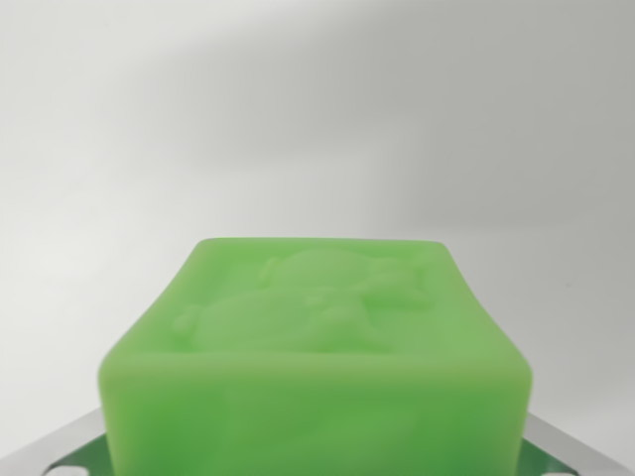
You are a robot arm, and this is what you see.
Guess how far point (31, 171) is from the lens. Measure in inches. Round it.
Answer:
Roughly 7 inches
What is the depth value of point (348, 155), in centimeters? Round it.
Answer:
Roughly 19 centimeters
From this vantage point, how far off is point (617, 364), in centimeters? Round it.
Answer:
Roughly 21 centimeters
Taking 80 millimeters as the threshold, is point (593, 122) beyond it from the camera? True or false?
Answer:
True
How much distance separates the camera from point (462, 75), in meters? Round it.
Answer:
Roughly 0.18 meters
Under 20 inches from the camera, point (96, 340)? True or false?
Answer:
True
